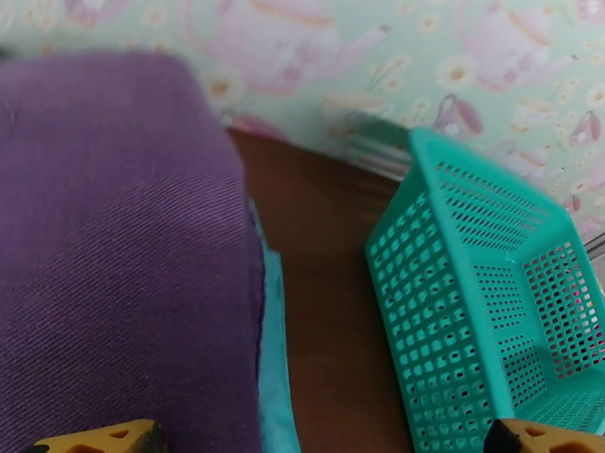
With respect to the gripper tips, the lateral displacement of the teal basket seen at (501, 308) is 192 mm to the right.
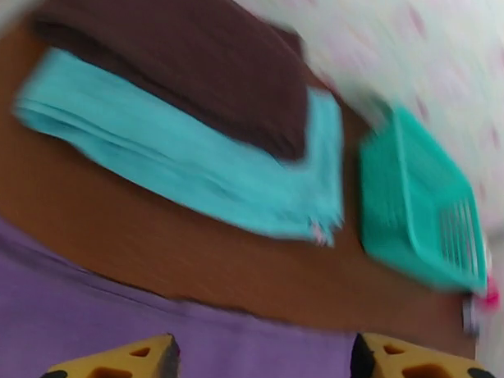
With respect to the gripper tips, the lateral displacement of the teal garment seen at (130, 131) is 125 mm to the left.
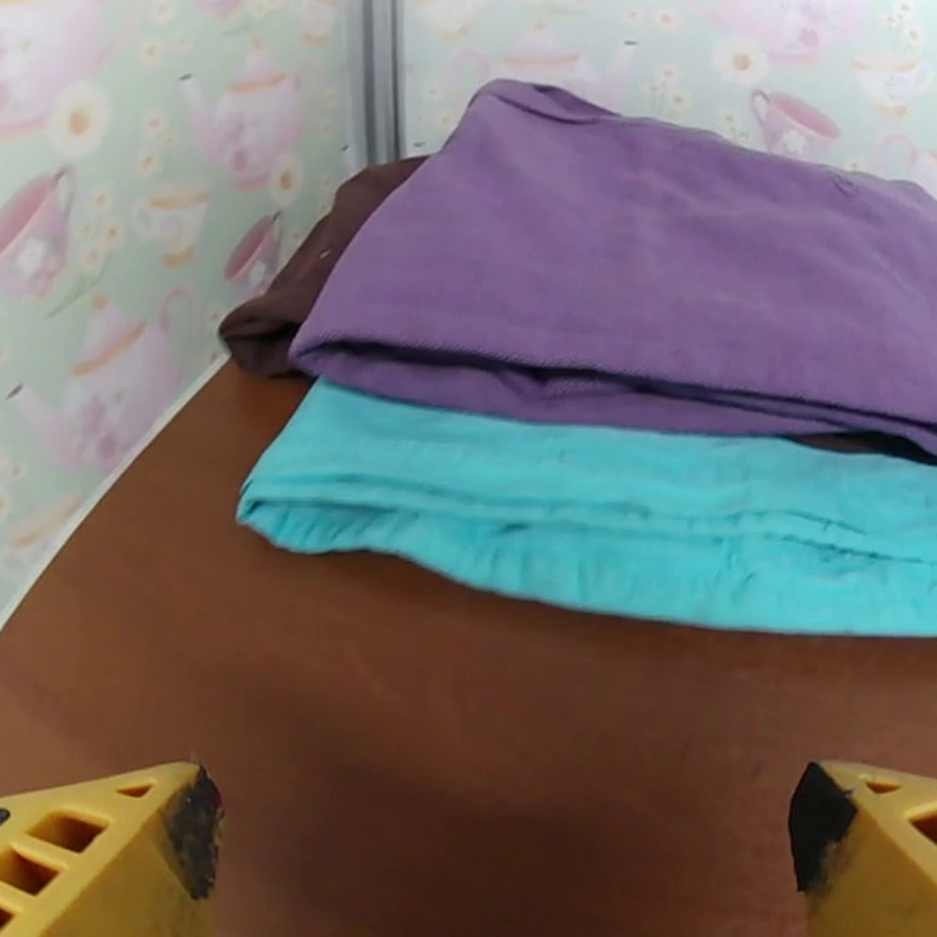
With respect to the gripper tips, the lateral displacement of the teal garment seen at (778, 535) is 83 mm to the right.
